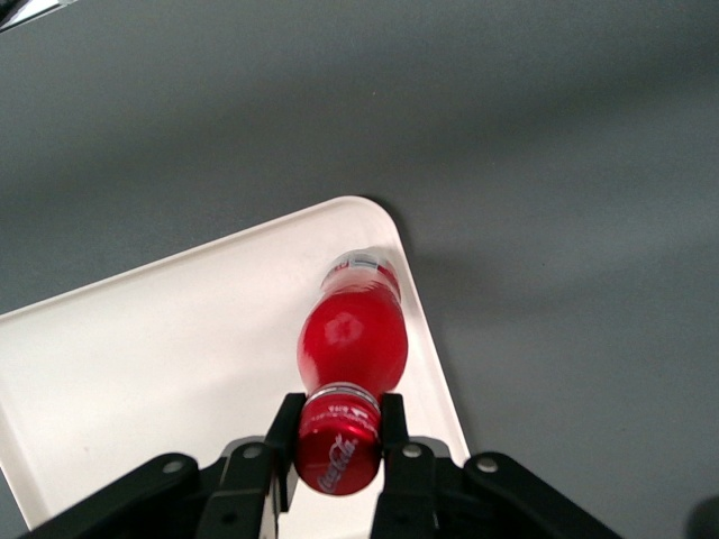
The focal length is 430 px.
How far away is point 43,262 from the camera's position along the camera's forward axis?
0.335 metres

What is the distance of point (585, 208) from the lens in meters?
0.293

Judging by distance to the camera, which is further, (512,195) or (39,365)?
(39,365)

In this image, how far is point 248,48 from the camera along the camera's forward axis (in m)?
0.298

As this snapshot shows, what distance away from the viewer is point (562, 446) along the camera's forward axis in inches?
12.55

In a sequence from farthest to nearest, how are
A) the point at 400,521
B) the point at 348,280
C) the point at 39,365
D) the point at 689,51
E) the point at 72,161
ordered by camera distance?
the point at 39,365 → the point at 72,161 → the point at 689,51 → the point at 348,280 → the point at 400,521

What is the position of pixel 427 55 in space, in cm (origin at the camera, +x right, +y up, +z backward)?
(4.2, 14.4, -28.9)

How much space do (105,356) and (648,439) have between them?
41.9cm

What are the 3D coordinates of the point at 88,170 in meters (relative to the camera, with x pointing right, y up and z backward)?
(-0.207, 0.075, -0.321)

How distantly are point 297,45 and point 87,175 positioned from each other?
184mm

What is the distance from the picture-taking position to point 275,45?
0.973 feet

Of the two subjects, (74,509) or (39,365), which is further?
(39,365)

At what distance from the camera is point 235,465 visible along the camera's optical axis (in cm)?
10.2

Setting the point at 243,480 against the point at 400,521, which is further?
the point at 243,480

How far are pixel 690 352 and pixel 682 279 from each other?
5.3cm

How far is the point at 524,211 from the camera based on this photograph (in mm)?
297

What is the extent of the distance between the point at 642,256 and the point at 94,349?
1.359 ft

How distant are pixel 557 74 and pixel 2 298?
0.447 m

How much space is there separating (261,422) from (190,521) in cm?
27.6

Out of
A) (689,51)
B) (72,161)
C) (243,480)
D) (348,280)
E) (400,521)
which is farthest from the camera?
(72,161)

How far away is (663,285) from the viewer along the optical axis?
295mm

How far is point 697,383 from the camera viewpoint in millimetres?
303

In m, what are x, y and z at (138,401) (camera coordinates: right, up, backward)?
(-0.182, -0.106, -0.346)
